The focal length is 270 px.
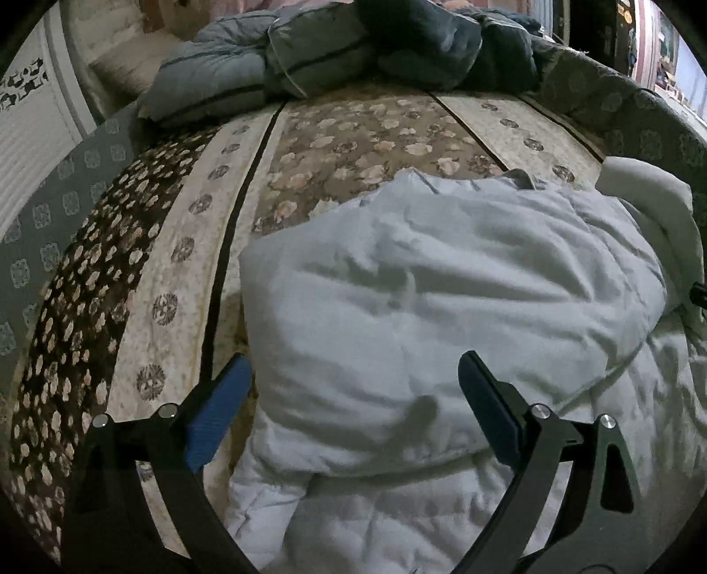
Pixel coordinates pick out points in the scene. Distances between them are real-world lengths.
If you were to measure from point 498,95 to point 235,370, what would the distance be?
902 mm

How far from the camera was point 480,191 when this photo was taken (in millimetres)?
280

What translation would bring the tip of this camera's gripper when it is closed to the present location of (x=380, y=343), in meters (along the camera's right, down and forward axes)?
(0.015, 0.000, 0.022)

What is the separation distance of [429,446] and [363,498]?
0.195 feet

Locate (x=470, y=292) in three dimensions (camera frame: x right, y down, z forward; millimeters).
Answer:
(72, 7, 157)

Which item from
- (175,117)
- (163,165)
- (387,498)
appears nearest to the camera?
(387,498)

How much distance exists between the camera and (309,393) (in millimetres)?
144

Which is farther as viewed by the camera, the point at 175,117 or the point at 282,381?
the point at 175,117

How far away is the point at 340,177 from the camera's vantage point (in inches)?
15.14

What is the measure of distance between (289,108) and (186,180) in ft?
1.18

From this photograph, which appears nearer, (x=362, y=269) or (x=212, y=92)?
(x=362, y=269)

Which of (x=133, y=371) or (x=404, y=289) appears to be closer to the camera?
(x=404, y=289)

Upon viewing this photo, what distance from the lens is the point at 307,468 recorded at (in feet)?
0.43

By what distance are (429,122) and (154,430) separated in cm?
59.5

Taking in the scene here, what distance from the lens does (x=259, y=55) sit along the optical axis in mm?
607

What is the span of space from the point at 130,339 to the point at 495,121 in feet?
2.61

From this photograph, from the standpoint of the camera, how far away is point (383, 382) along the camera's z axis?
139 millimetres

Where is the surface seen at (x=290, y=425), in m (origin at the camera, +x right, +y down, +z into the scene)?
(-0.037, 0.085, 0.143)

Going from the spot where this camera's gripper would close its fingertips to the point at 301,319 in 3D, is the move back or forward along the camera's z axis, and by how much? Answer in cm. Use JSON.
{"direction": "forward", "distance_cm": 3.8}

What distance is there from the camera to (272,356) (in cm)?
16.2

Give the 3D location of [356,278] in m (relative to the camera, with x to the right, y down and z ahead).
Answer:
(0.002, -0.002, 0.180)

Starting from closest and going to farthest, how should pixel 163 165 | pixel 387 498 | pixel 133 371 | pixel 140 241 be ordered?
pixel 387 498, pixel 133 371, pixel 140 241, pixel 163 165

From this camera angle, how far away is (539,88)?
1.787 ft

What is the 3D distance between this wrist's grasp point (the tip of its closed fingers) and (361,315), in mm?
38

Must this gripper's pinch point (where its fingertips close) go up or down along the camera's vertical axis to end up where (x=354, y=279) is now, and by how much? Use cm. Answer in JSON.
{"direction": "up", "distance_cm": 3.6}

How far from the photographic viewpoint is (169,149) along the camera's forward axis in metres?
0.64

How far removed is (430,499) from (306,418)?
0.301 ft
